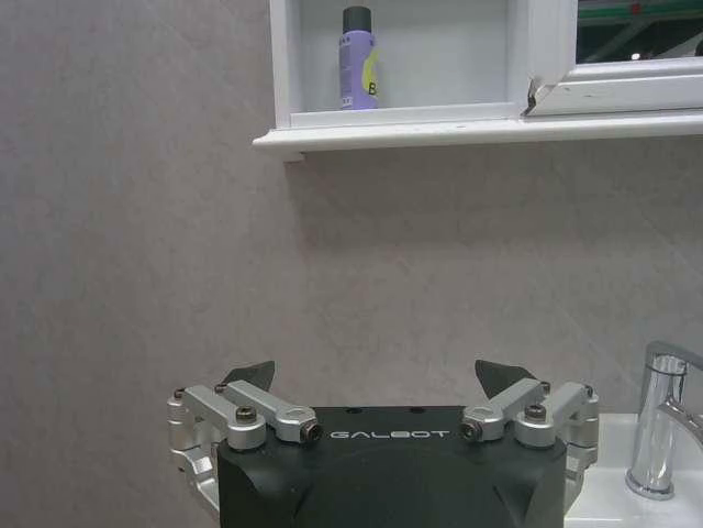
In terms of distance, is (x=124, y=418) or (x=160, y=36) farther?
(x=124, y=418)

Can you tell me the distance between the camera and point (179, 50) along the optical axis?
0.562 metres

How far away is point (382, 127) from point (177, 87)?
0.298m

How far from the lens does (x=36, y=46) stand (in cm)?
57.2

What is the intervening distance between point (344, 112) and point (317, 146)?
4.8 cm

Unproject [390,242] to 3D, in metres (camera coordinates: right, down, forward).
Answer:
(0.053, -0.038, 0.589)

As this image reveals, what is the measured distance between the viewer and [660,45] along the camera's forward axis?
480 millimetres

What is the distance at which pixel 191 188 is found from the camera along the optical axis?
591 millimetres

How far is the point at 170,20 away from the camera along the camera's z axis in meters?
0.556

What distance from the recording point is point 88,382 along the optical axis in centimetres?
64.8

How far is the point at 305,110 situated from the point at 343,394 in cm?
39.8

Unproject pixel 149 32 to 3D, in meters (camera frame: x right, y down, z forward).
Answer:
(-0.265, -0.312, 0.560)

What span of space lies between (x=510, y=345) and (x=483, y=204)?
7.81 inches

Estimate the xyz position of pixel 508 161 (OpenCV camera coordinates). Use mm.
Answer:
(205, -143, 560)

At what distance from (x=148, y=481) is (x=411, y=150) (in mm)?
641

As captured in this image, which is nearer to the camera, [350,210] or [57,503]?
[350,210]

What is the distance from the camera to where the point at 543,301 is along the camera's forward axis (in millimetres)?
580

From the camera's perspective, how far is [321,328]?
0.615m

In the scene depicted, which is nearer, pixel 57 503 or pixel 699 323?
pixel 699 323

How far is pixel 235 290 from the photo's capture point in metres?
0.614

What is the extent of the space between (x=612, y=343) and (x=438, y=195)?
1.015ft
